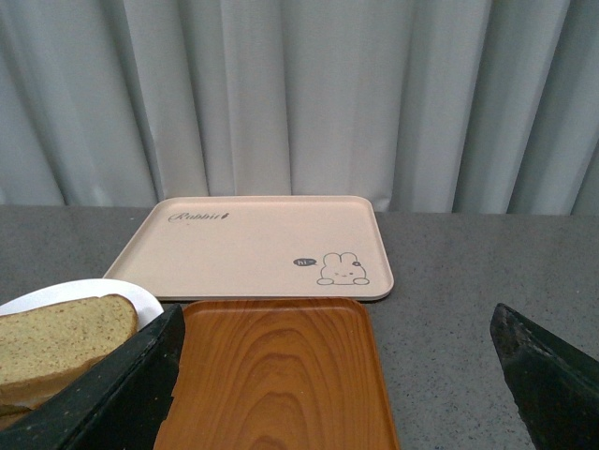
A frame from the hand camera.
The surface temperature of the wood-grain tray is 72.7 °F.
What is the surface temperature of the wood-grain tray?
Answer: 72.7 °F
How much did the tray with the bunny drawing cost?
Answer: Can't tell from the photo
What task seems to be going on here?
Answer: Possibly moving the bread onto a tray
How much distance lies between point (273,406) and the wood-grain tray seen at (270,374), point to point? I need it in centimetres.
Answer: 3.5 centimeters.
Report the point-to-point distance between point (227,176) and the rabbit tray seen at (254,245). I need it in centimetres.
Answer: 15.9 centimeters.
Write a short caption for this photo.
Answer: Two trays and bread on a speckled table
